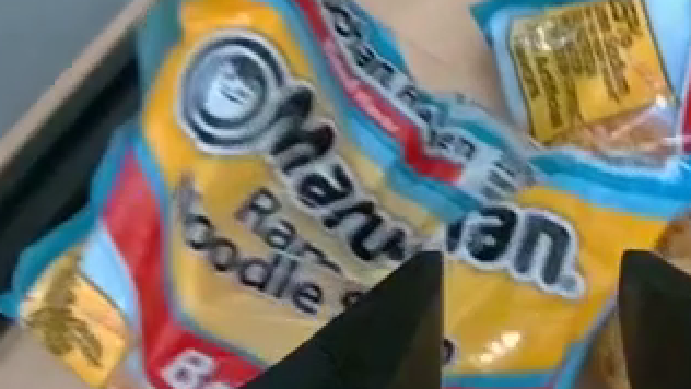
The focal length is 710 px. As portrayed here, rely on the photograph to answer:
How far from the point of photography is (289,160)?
139 millimetres

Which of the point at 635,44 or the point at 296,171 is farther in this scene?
the point at 635,44

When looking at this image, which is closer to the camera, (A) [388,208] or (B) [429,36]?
(A) [388,208]

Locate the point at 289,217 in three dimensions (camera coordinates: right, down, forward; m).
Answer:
(-0.010, 0.004, 0.138)

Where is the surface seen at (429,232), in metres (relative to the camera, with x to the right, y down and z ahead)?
(0.016, 0.007, 0.133)

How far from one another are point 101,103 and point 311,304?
8.8 cm

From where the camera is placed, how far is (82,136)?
0.188 metres

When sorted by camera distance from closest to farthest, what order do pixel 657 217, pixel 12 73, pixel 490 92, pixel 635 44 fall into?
pixel 657 217 < pixel 635 44 < pixel 490 92 < pixel 12 73

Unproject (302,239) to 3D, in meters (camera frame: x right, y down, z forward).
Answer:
(-0.007, 0.008, 0.137)

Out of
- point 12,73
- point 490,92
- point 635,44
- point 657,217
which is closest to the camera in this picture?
point 657,217

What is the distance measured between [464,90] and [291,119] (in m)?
0.071

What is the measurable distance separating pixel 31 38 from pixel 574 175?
1078mm

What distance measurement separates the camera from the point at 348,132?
0.454ft

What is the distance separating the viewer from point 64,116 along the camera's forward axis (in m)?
0.188

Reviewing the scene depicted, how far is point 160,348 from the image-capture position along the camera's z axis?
0.140 metres

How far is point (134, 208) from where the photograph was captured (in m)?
0.143

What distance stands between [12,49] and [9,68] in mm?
30

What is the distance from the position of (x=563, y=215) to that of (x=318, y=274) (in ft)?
0.153

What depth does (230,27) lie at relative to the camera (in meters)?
0.143

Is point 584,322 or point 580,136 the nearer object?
point 584,322

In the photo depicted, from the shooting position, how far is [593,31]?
0.548 feet

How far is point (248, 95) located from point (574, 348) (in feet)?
0.257

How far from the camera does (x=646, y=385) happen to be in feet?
0.290
